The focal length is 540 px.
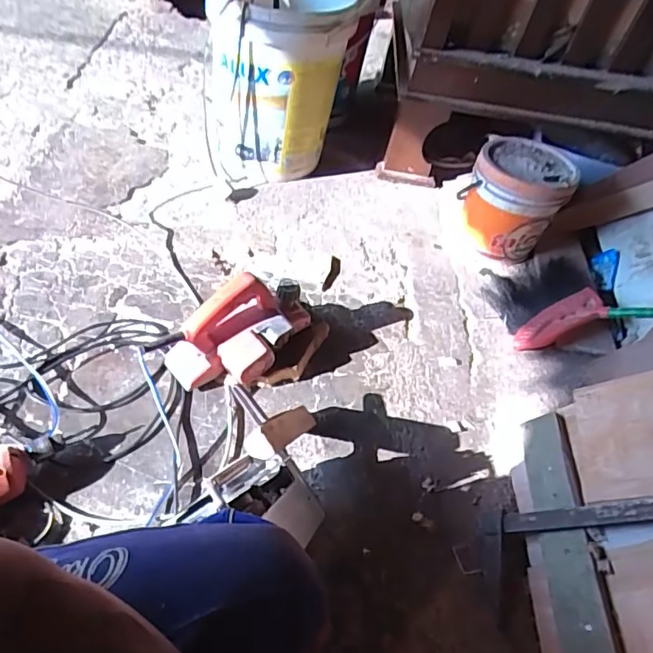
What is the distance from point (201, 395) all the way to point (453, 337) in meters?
0.511

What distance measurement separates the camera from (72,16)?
1820 millimetres

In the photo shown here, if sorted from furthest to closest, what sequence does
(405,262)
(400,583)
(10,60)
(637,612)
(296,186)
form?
(10,60), (296,186), (405,262), (400,583), (637,612)

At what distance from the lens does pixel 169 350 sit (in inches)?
35.17

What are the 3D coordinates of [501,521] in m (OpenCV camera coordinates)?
(0.245, 0.281, 0.786)

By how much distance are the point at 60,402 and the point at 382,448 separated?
521mm

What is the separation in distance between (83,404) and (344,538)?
0.454 m

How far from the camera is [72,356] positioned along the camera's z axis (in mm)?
869

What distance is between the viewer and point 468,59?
1.285 m

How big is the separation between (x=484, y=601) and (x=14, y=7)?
2129 mm

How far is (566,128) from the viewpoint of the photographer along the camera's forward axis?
1385 mm

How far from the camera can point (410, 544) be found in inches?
30.04

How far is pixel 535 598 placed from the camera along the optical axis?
728 millimetres

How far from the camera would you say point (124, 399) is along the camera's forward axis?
835 millimetres

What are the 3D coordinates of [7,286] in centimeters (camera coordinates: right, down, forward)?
(-59.7, -7.4, 96.5)

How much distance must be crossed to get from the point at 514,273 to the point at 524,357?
0.836 ft

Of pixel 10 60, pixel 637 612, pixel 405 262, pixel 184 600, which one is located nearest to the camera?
pixel 184 600

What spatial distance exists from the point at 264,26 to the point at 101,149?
1.622 ft

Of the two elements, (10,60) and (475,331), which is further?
(10,60)

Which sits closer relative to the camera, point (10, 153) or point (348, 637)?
point (348, 637)

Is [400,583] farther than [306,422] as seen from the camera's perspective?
No

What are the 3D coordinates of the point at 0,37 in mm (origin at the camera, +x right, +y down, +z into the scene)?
(-951, -833, 1571)

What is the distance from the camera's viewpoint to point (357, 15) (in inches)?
48.38
